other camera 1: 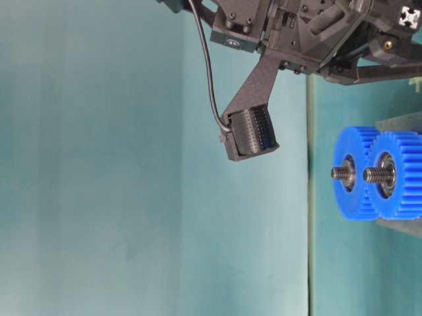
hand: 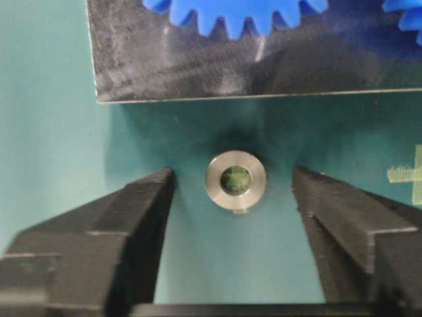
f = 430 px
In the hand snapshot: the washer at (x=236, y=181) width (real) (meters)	0.024
